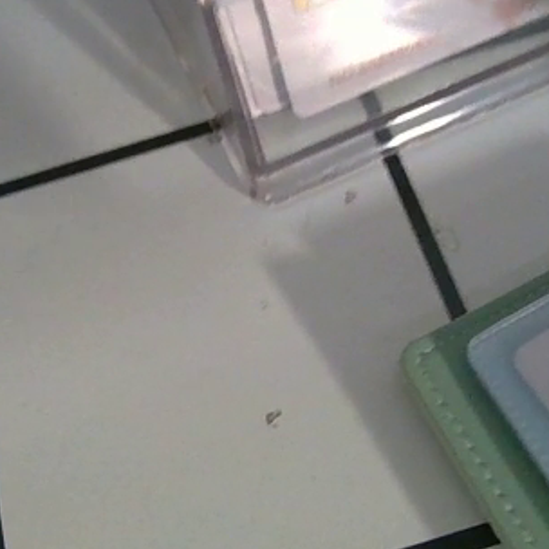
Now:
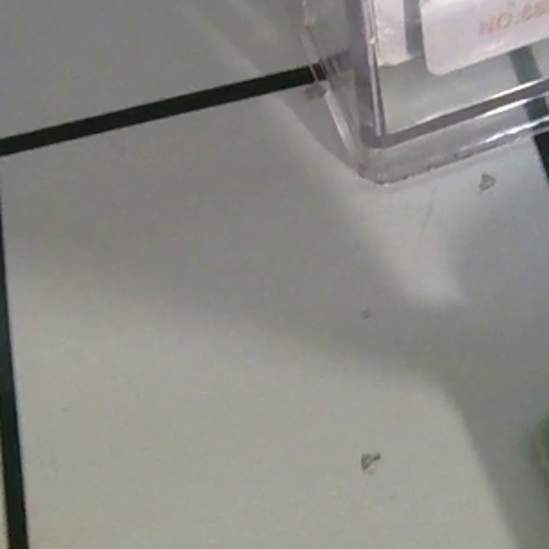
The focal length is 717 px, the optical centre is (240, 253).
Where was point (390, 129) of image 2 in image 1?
[269, 160]
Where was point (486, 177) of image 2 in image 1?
[349, 193]
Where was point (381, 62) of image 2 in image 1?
[258, 111]
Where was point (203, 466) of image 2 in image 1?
[142, 437]
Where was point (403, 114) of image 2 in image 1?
[281, 148]
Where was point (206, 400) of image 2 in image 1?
[142, 384]
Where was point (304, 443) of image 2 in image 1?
[222, 409]
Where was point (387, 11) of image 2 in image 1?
[257, 73]
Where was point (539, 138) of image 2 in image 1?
[387, 160]
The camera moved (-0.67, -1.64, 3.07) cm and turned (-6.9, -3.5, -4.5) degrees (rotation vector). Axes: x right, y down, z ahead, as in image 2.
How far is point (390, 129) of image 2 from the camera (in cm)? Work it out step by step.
Same point in image 1: (269, 160)
Lens distortion: small
Without the rotation = (269, 160) rotated by (6.9, 3.5, 4.5) degrees = (325, 74)
Disparity in x = 325 - 390 = -65 px
Pixels from centre = 325 - 240 = 85 px
Depth = (focal length × move right - pixels from centre × move ahead) / disparity = (717 × (-0.67) - 85 × 3.07) / (-65) = (-480.39 - 260.95) / (-65) = -741.34 / (-65) = 11.4 cm
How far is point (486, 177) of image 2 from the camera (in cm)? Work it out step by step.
Same point in image 1: (349, 193)
Lens distortion: small
Without the rotation = (349, 193) rotated by (6.9, 3.5, 4.5) degrees = (405, 114)
Disparity in x = 405 - 486 = -81 px
Pixels from centre = 405 - 240 = 165 px
Depth = (focal length × move right - pixels from centre × move ahead) / disparity = (717 × (-0.67) - 165 × 3.07) / (-81) = (-480.39 - 506.55) / (-81) = -986.94 / (-81) = 12.2 cm
